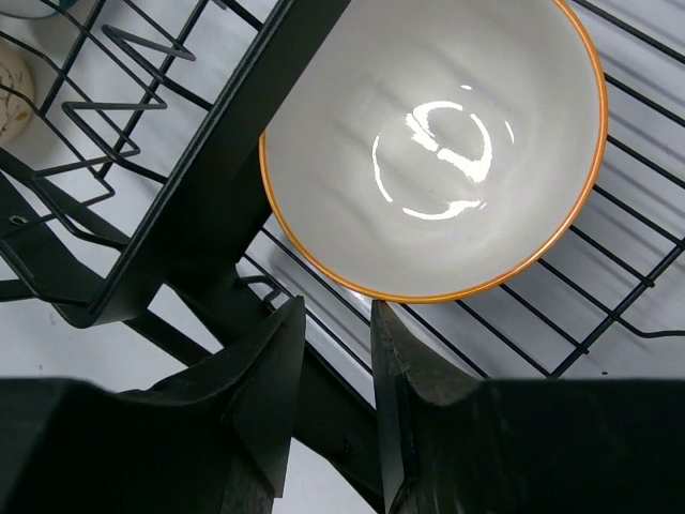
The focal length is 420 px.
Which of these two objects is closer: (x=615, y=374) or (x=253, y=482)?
(x=253, y=482)

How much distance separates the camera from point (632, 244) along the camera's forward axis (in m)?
0.181

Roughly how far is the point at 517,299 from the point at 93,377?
292 millimetres

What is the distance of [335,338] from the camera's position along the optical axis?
0.703 feet

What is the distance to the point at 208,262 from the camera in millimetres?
205

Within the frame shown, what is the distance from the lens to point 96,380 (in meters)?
0.300

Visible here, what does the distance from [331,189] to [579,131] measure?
3.88 inches

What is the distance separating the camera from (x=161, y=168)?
274 mm

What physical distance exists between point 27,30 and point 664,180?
1.386 ft

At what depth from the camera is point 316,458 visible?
0.790 feet

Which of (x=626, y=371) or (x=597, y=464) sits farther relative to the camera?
(x=626, y=371)

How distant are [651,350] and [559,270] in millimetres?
50

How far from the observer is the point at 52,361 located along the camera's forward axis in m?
0.315

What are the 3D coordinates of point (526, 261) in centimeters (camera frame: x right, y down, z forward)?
(6.1, 0.2, 14.6)

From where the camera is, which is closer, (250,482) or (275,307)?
(250,482)

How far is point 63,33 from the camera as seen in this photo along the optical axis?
0.987 ft

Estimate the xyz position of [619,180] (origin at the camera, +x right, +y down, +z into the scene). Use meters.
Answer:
(0.117, -0.032, 0.182)
